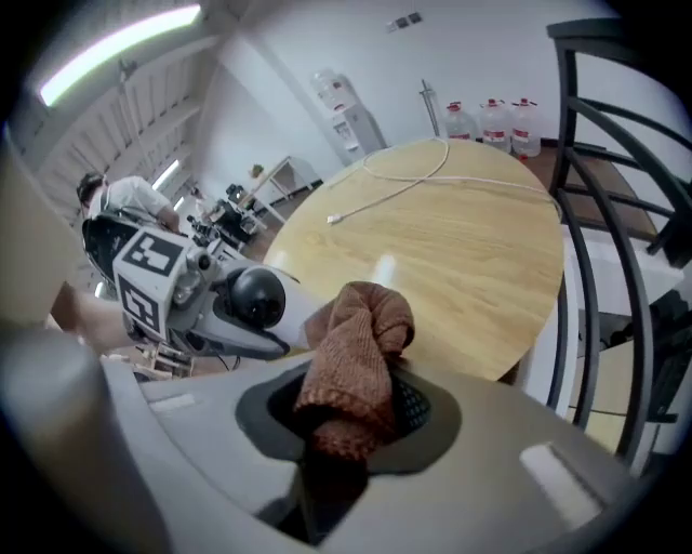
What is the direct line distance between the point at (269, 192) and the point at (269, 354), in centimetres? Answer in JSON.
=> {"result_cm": 387.0}
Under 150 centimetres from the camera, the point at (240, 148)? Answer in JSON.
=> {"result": false}
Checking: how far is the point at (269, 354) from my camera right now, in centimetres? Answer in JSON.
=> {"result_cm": 13.3}
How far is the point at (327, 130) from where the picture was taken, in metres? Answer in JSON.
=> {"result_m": 1.546}
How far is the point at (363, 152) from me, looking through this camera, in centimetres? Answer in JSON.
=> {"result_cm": 155.4}
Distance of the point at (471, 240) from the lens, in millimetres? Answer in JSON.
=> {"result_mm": 163}
